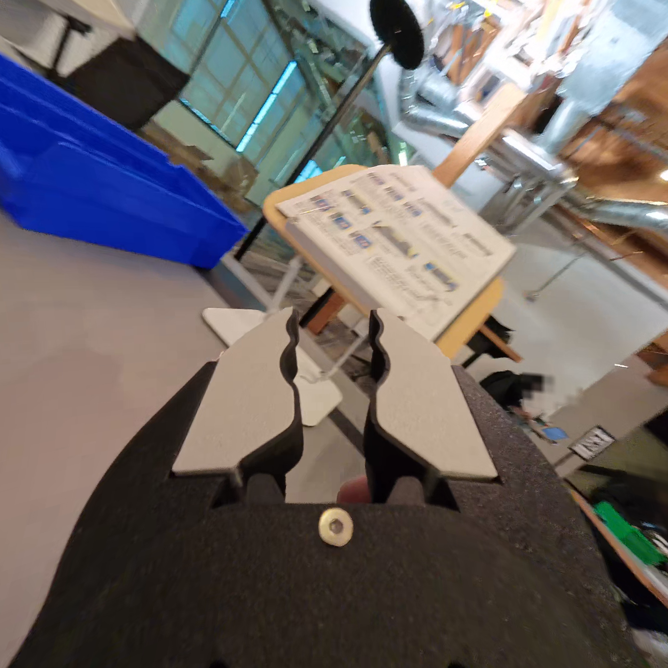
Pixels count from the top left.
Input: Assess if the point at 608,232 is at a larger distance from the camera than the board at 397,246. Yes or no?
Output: yes
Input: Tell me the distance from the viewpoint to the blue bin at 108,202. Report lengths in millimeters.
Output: 313 millimeters
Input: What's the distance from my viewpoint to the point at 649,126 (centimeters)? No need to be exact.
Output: 252 centimeters
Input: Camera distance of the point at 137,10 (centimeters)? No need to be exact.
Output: 339 centimeters
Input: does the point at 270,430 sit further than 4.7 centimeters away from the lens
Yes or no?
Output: yes
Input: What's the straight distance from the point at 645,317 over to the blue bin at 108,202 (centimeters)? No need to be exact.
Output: 533 centimeters
